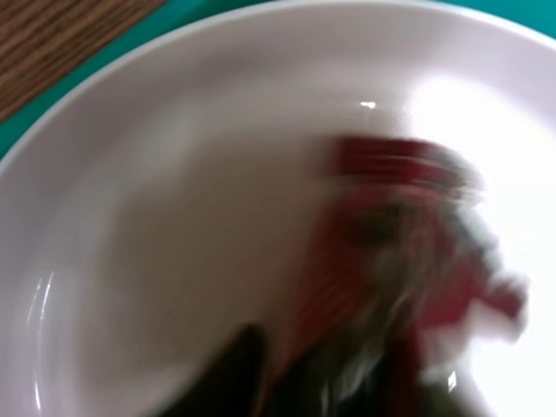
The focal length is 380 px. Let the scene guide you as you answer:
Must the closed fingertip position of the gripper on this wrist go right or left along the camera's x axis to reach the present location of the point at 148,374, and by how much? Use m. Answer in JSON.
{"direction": "left", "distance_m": 0.044}

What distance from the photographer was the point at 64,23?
0.101 metres

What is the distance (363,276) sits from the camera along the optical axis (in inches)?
3.42

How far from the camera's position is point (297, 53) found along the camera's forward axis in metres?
0.083

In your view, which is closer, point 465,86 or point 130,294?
point 465,86

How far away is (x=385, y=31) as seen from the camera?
79 millimetres

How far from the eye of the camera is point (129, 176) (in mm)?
94

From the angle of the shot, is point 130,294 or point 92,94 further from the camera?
point 130,294

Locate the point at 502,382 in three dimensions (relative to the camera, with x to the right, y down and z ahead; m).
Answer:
(0.056, 0.043, 0.088)

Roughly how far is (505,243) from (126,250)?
0.308 feet

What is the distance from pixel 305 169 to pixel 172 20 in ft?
0.161

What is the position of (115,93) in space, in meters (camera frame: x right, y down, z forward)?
(-0.034, -0.025, 0.083)

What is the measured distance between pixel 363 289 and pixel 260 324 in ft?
0.091

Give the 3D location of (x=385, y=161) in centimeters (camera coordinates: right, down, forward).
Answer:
(2.6, -1.1, 8.7)

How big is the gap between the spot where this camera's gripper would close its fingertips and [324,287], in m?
0.016

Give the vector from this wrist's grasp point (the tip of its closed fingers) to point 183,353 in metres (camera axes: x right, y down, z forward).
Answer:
(-0.033, 0.005, 0.009)

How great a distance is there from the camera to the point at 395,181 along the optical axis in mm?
86

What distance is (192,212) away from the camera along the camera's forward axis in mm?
96

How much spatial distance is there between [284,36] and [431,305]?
0.225 feet

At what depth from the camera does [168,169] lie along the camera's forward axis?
0.095 m

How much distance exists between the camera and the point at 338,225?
0.293 ft

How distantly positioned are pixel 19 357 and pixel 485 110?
13.2 cm

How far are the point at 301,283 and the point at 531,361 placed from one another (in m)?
0.061

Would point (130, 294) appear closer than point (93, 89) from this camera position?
No
